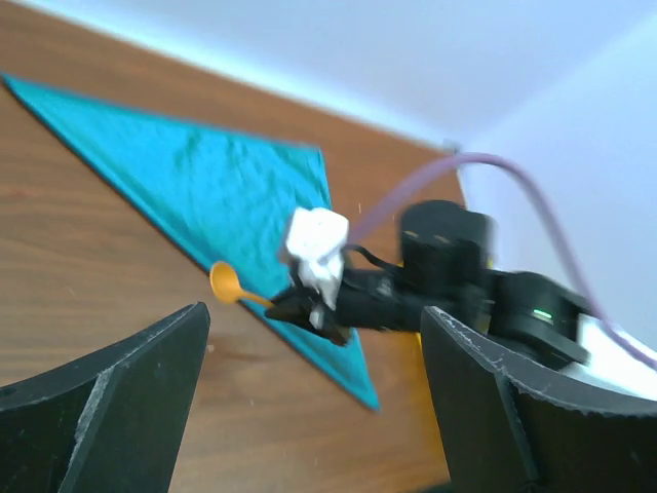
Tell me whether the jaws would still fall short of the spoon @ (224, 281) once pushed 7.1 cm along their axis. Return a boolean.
true
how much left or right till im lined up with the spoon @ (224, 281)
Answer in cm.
left: 10.1 cm
